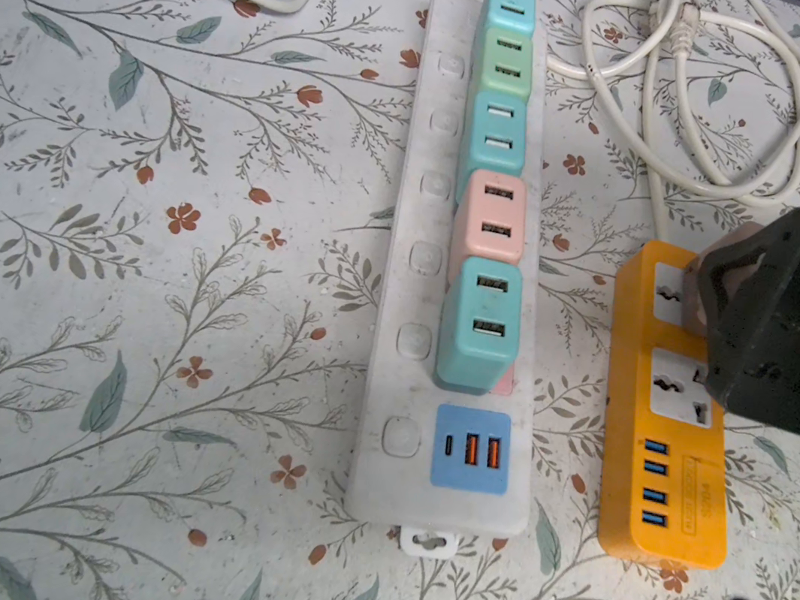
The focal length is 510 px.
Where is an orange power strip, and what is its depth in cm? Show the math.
Position in the image: (662, 483)
Opposite edges: (662, 242), (662, 565)
Span in the image = 565 - 242 = 323 px
Actual span ≈ 15.7 cm
Depth = focal length × actual span / span in the image = 510 × 15.7 / 323 = 24.8 cm
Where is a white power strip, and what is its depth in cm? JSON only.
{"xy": [392, 493], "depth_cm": 20.7}
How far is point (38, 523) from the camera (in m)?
0.201
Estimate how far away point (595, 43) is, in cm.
38.4
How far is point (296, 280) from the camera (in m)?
0.262
